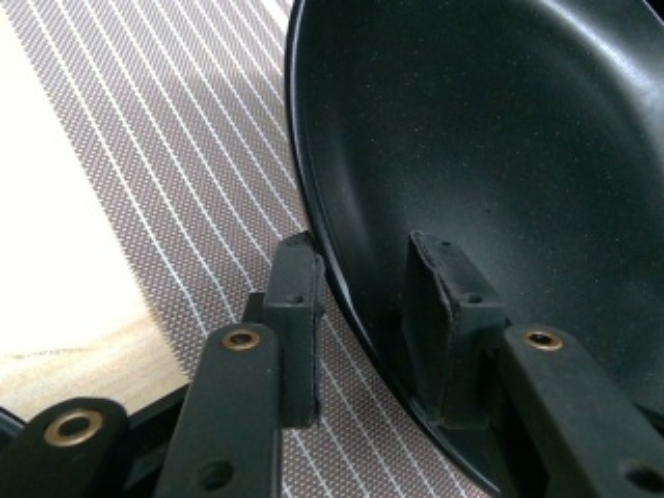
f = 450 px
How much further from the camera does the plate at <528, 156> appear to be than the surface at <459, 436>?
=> 8.6 centimetres
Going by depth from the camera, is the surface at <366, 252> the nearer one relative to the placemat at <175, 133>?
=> Yes
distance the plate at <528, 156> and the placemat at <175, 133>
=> 15.4 centimetres
